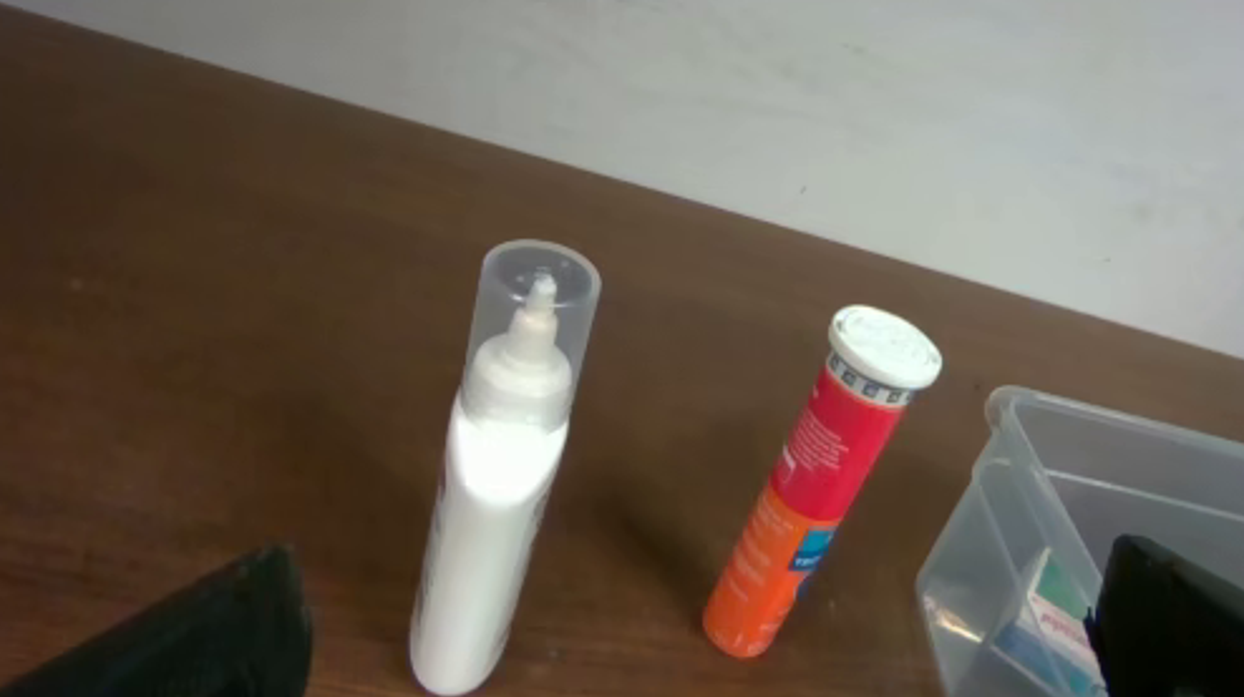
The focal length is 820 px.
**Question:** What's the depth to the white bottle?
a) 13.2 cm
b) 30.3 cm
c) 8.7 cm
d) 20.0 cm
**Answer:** d

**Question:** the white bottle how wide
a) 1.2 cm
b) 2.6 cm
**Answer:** b

